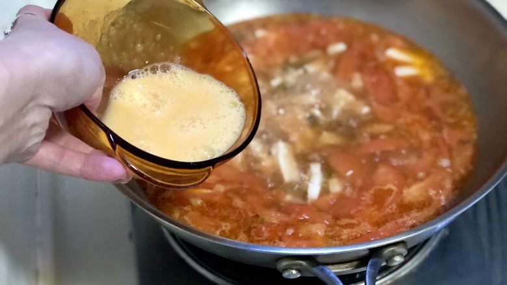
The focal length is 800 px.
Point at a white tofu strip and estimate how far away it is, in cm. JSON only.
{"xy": [286, 161], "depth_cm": 55.4}
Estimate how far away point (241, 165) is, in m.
0.55
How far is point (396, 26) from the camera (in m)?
0.66
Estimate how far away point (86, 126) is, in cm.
41.2
